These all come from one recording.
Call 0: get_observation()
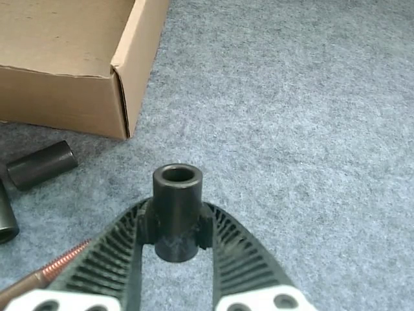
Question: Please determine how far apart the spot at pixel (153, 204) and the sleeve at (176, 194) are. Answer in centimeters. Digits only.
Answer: 1.4

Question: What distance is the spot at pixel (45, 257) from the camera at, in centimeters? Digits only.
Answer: 15.6

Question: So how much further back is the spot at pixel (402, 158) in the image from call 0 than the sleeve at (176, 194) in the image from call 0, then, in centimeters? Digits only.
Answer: 11.9

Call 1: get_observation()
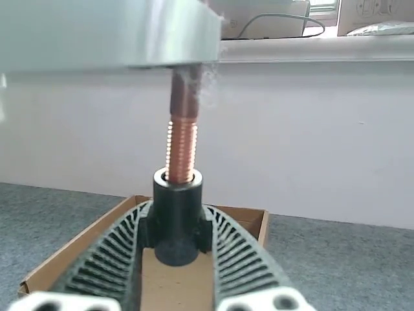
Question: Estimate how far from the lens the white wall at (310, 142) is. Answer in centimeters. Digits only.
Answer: 41.2

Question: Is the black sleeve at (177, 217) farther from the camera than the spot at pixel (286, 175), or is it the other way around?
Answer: spot at pixel (286, 175)

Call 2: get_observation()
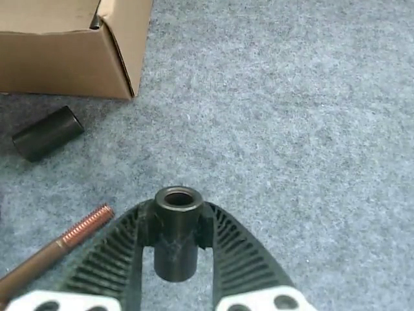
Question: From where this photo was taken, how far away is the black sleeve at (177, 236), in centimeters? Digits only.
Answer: 10.9

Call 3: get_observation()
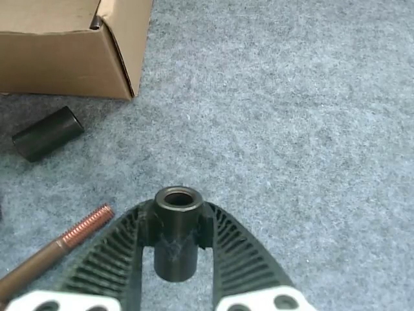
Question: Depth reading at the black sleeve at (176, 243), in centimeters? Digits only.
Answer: 10.8

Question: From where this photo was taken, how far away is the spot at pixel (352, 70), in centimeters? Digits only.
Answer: 19.9

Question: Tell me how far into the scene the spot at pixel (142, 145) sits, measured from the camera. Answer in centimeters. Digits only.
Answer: 17.5

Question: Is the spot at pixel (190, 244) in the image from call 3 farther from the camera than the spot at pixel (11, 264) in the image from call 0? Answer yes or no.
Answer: no

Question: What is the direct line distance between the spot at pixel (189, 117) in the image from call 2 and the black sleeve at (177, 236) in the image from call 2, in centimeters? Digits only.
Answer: 9.1

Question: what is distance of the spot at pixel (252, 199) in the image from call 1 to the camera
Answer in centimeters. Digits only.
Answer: 46.4

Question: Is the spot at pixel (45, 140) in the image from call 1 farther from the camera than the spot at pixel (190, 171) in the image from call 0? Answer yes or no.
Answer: yes

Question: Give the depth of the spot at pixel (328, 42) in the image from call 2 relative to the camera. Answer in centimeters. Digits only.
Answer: 20.7

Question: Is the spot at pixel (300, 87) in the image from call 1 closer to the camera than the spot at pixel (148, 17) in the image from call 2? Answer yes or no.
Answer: no

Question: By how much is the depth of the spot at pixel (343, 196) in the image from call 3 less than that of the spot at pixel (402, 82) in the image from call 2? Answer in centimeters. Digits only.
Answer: 3.0

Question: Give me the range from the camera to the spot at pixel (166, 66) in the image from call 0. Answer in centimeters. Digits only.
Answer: 23.7

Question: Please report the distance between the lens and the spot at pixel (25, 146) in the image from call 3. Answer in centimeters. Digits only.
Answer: 15.9

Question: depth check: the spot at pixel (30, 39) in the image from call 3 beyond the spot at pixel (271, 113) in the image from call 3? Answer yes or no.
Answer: no

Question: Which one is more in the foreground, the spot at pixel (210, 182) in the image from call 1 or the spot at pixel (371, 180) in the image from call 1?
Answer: spot at pixel (371, 180) in the image from call 1

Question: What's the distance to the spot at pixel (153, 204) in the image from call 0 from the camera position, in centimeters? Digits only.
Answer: 11.1

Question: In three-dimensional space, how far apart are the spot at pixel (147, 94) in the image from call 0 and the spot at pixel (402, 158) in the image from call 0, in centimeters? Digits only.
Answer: 19.7

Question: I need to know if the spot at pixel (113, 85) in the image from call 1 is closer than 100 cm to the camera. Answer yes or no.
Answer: yes

